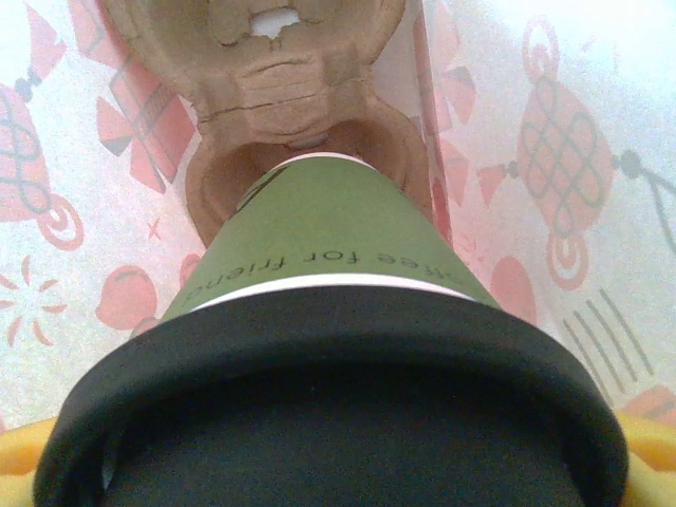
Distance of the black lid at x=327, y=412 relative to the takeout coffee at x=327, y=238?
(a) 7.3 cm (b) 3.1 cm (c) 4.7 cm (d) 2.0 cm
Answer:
(b)
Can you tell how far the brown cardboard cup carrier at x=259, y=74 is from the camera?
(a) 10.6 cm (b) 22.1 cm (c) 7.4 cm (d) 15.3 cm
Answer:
(d)
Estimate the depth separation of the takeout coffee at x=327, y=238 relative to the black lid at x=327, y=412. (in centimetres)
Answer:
2.1 cm
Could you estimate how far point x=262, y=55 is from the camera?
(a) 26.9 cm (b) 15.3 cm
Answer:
(b)
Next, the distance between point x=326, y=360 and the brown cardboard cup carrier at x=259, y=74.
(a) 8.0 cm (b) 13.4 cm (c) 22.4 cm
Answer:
(b)
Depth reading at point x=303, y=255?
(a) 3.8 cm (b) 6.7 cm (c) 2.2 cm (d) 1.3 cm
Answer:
(b)
